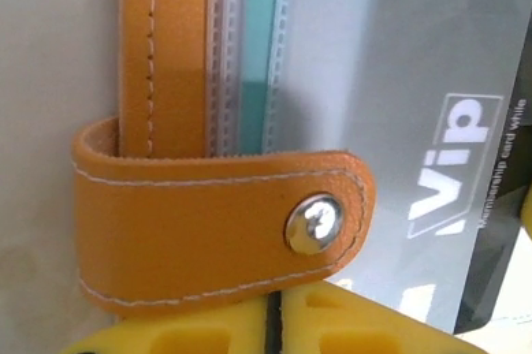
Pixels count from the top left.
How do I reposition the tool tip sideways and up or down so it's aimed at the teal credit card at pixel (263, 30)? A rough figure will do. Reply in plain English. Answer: The gripper is lined up with the teal credit card at pixel (263, 30) once it moves 2 millimetres left and 47 millimetres up.
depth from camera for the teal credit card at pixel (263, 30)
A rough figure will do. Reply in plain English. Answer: The image puts the teal credit card at pixel (263, 30) at a depth of 78 millimetres.
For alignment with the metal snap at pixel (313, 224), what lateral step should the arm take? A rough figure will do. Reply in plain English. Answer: Seen from the wrist camera, the metal snap at pixel (313, 224) is offset from the fingertips by 5 millimetres right.
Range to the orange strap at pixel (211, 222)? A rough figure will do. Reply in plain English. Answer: From where the picture was taken, the orange strap at pixel (211, 222) is about 68 millimetres away.
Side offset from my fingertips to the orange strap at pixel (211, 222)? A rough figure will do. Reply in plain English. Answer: Relative to the jaws, the side-to-side position of the orange strap at pixel (211, 222) is 8 millimetres left.
